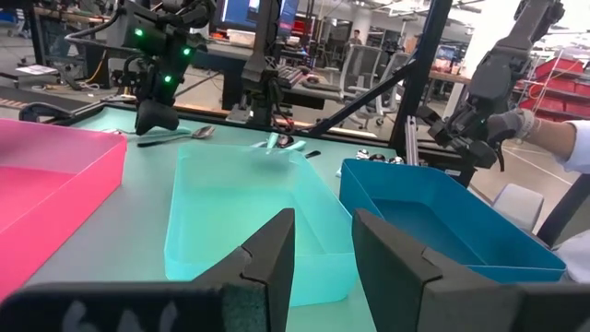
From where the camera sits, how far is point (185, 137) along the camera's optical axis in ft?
2.069

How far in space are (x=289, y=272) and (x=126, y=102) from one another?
2.660 ft

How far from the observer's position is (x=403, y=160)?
0.721m

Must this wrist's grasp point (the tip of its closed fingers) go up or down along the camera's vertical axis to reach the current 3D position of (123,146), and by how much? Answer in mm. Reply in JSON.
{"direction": "up", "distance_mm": 50}

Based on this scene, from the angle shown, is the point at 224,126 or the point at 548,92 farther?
the point at 548,92

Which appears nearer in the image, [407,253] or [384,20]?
[407,253]

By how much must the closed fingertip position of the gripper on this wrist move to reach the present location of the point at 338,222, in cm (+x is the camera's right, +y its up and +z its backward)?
(3.8, -4.3, -23.8)

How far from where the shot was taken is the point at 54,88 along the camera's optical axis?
330.9 cm

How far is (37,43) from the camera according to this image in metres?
3.431

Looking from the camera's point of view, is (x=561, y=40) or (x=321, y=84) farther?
(x=561, y=40)

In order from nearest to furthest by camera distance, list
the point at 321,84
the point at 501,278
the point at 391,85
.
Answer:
1. the point at 501,278
2. the point at 391,85
3. the point at 321,84

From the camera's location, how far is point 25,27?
3.480 meters

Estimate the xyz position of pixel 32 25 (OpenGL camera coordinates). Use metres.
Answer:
(-3.019, 1.638, -3.373)

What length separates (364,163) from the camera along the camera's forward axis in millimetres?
505

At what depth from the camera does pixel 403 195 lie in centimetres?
53.8

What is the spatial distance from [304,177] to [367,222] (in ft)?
1.203

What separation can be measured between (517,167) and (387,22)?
2.221 meters

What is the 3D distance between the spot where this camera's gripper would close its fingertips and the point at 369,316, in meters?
0.230

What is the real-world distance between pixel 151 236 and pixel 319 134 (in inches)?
21.53

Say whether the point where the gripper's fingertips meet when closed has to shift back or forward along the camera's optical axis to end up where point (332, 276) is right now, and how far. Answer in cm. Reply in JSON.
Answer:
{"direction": "forward", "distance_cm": 17.2}

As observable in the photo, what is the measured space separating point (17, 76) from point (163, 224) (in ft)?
13.863

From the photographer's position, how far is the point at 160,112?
1.703 feet

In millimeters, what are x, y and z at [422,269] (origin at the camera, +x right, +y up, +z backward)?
(27, -21, -63)

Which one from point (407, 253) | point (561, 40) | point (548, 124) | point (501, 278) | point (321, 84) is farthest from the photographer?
point (561, 40)

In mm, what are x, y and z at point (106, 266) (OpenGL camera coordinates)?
(-189, -96, -292)

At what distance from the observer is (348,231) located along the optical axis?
32.6cm

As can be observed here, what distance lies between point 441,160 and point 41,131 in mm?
846
